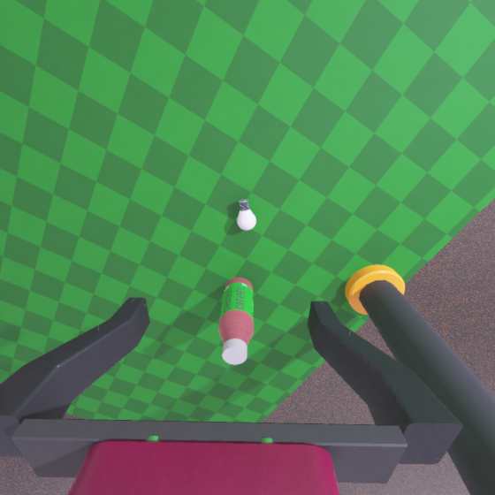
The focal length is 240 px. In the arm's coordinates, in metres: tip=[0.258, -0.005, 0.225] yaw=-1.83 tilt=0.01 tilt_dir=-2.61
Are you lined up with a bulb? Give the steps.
Bulb: at (246, 216)
Spot straight below the gripper: (239, 204)
Gap right in the image ≈ 0.009 m
Gap up in the image ≈ -0.013 m
Image right, in the arm's axes = (cos(yaw), sin(yaw)) = (cos(-1.83), sin(-1.83)) = (-0.256, -0.967)
Image up, in the arm's axes = (-sin(yaw), cos(yaw)) = (0.967, -0.256)
Move = gap right × image right + gap up × image up = 0.009 × (-0.256, -0.967) + (-0.013) × (0.967, -0.256) = (-0.015, -0.005) m
Target = tip + move = (0.258, -0.005) + (-0.015, -0.005) = (0.243, -0.010) m
Distance to move = √((-0.015)² + (-0.005)²) = 0.016 m
Lined up (within 0.02 m)? 0.016 < 0.02, so yes
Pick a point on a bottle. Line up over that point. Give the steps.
Bottle: at (236, 320)
Spot straight below the gripper: (239, 204)
Gap right in the image ≈ -0.002 m
Gap up in the image ≈ -0.131 m
Image right, in the arm's axes = (cos(yaw), sin(yaw)) = (cos(-1.83), sin(-1.83)) = (-0.256, -0.967)
Image up, in the arm's axes = (-sin(yaw), cos(yaw)) = (0.967, -0.256)
Move = gap right × image right + gap up × image up = -0.002 × (-0.256, -0.967) + (-0.131) × (0.967, -0.256) = (-0.126, 0.035) m
Target = tip + move = (0.258, -0.005) + (-0.126, 0.035) = (0.132, 0.030) m
Distance to move = √((-0.126)² + 0.035²) = 0.131 m
Lined up to begin with (within 0.02 m)? 0.131 ≥ 0.02, so no
